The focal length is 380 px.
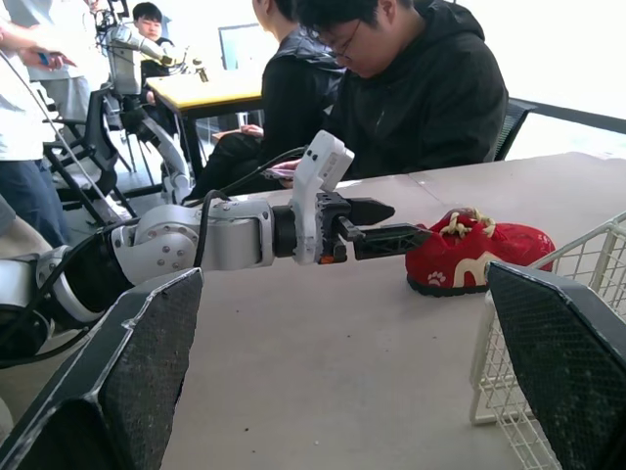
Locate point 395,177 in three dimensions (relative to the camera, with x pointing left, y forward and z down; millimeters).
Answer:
(-155, 709, -110)

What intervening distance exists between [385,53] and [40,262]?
68.8 centimetres

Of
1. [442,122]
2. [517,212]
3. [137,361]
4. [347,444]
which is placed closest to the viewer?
[137,361]

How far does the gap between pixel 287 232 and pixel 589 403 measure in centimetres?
26.8

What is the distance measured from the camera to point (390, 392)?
0.289 m

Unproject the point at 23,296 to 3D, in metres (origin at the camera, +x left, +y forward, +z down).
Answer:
(0.209, 0.278, 0.042)

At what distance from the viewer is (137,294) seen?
75 millimetres

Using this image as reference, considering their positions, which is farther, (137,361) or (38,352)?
(38,352)

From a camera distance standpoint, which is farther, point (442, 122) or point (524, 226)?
point (442, 122)

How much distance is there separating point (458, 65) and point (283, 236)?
0.601 meters

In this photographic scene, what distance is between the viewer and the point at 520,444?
0.244 metres

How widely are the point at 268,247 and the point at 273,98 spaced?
787mm

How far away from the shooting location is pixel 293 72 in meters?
0.975

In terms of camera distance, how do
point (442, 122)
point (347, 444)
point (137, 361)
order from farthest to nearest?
1. point (442, 122)
2. point (347, 444)
3. point (137, 361)

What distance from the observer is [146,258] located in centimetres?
29.5

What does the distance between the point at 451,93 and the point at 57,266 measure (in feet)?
2.351

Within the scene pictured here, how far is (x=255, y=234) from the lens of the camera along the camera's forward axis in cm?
31.3

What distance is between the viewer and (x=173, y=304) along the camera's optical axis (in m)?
0.082

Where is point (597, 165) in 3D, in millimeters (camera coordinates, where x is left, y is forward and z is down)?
(-518, 686, -130)

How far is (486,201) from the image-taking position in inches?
22.84

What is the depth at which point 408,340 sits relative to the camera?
337 millimetres

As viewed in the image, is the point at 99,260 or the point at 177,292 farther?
the point at 99,260

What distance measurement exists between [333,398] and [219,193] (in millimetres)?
185
